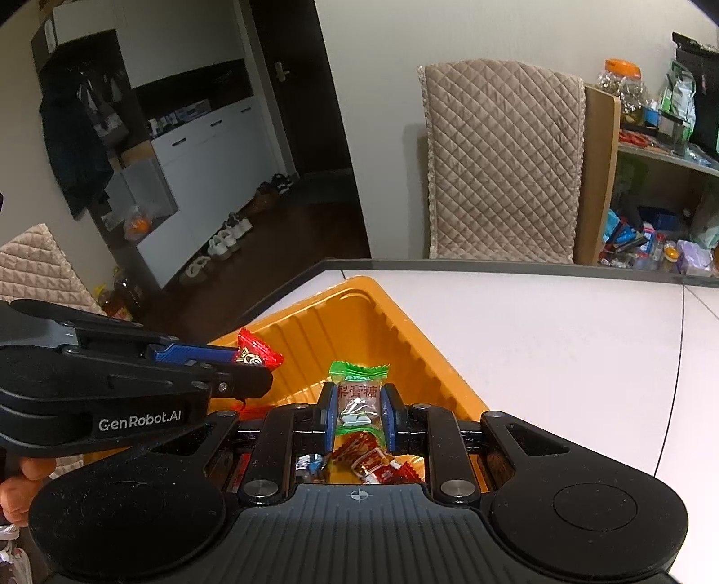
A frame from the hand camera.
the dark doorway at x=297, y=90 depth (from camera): 91.6 inches
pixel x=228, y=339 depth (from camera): 9.2 inches
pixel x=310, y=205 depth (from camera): 94.7 inches
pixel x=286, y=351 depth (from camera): 10.0 inches
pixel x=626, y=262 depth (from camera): 27.3 inches
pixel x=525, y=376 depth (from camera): 9.5 inches
